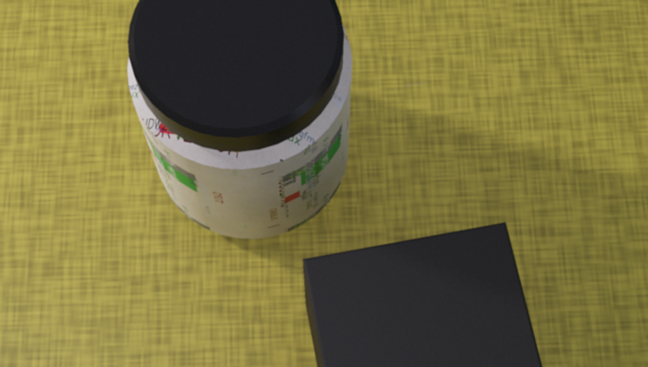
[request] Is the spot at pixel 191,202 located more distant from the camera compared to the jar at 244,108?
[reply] yes
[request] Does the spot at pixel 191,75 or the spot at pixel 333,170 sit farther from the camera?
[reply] spot at pixel 333,170
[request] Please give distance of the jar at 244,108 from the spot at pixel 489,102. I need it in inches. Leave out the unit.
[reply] 5.3
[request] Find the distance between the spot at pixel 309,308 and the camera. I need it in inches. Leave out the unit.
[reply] 15.7
